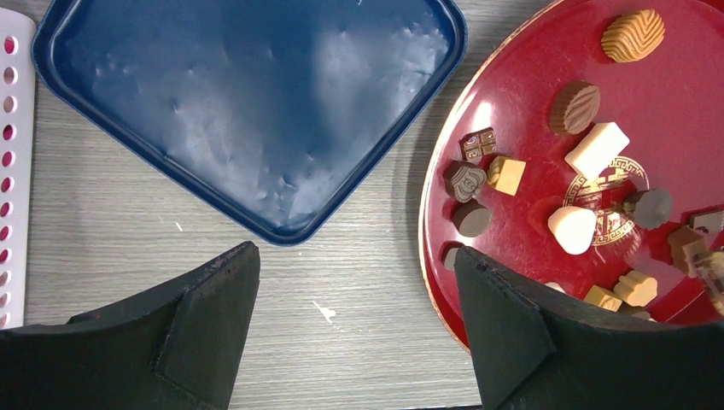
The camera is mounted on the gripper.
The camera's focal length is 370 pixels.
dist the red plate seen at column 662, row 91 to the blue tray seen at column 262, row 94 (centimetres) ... 27.3
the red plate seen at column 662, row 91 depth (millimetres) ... 255
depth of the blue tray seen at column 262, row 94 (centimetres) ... 22.5
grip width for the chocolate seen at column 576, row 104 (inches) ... 1.0
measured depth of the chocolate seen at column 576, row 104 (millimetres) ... 235
